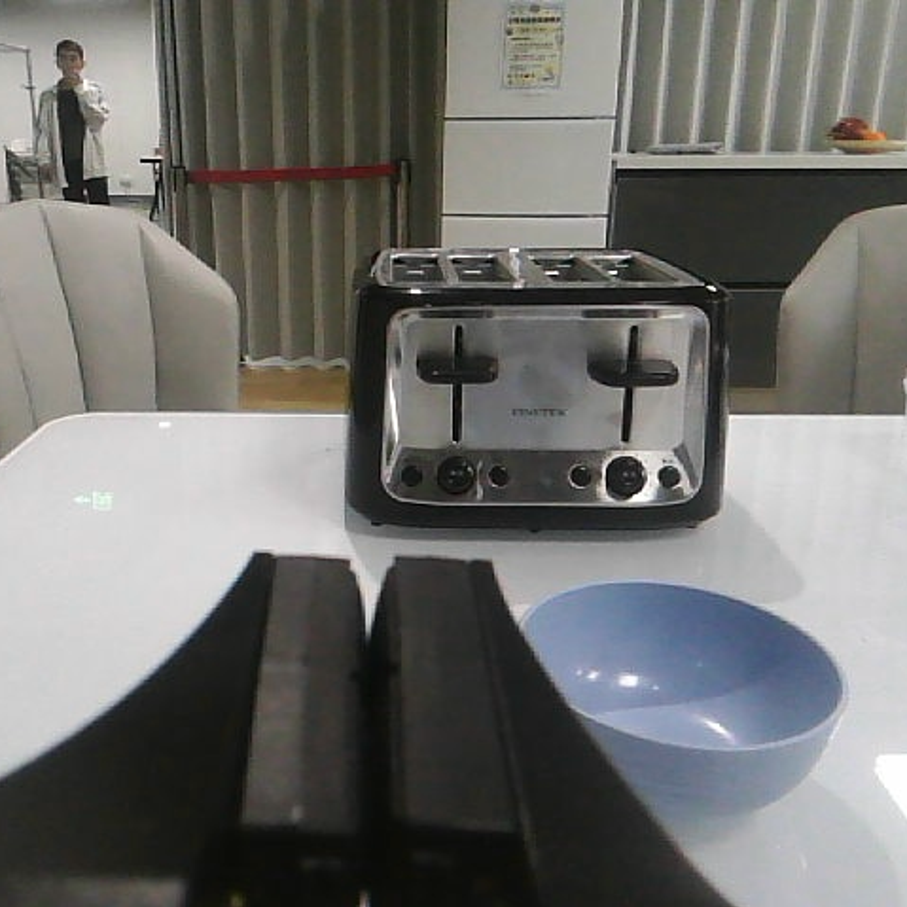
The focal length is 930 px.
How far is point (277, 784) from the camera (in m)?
0.074
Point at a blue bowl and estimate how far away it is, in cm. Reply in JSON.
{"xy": [705, 695], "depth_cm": 44.8}
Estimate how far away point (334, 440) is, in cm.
86.1
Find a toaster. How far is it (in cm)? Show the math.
Pixel: (536, 389)
Edges: (350, 386), (725, 391)
Apparent span = sqrt((725 - 350)^2 + (391 - 386)^2) = 375 px
Physical span: about 24.8 cm
Distance = focal length * physical span / apparent span = 930 * 24.8 / 375 = 61.5 cm
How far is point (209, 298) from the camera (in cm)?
163.9
